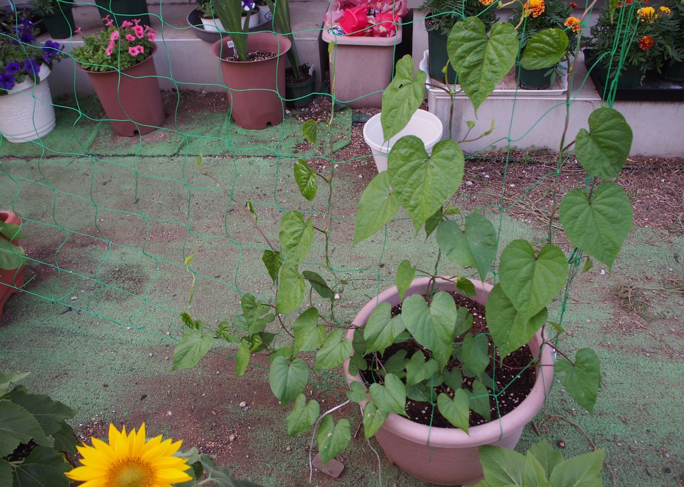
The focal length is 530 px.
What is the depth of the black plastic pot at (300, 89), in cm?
331.6
